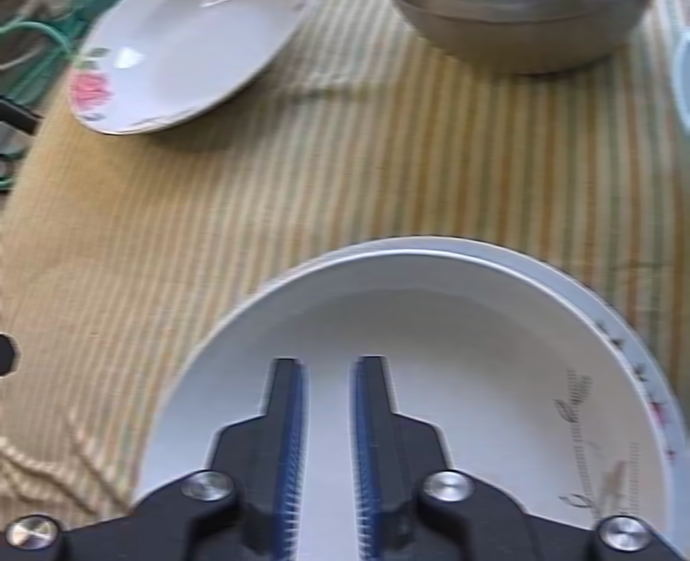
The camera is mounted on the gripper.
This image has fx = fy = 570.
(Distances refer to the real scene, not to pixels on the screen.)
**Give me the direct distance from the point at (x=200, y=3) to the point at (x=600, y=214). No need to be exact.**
Around 12 inches, point to point.

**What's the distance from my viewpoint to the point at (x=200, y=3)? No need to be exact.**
About 14 inches.

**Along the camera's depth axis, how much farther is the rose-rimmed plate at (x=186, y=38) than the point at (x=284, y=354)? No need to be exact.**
Around 5 inches, I think.

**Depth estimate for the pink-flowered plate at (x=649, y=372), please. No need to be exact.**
7 inches from the camera.

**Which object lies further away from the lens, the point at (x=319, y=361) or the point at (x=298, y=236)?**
The point at (x=298, y=236), by depth.

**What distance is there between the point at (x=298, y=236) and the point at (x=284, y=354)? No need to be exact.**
It comes to 3 inches.

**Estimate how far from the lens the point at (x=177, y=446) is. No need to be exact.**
Roughly 8 inches from the viewpoint.

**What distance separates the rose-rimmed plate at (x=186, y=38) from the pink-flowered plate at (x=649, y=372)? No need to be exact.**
That's roughly 13 inches.

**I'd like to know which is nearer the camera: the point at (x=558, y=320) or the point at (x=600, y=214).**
It's the point at (x=558, y=320).

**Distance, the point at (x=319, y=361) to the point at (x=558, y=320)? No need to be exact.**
4 inches

